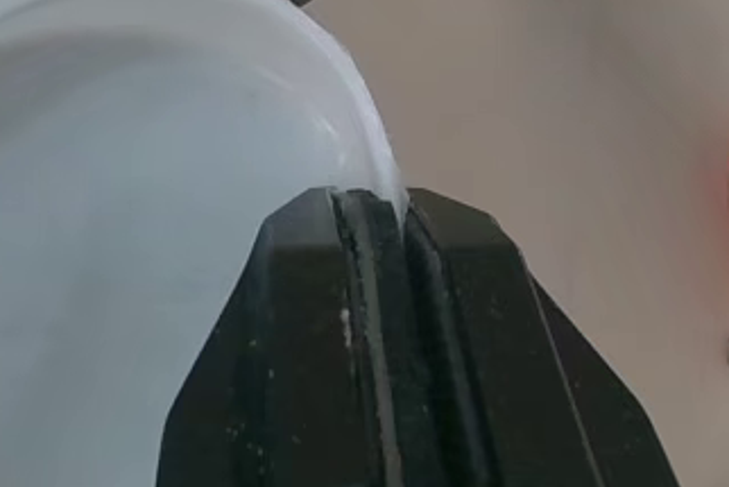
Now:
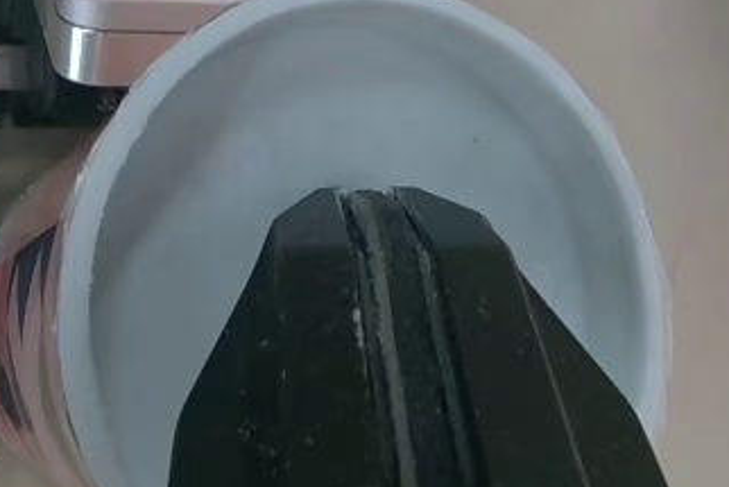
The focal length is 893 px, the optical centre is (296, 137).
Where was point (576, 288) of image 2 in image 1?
hidden
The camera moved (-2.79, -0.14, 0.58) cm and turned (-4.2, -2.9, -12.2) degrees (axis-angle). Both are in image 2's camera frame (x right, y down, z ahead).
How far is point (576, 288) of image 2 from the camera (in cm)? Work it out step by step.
Match in image 1: hidden, so can't triangulate
Estimated depth ~ 11.0 cm
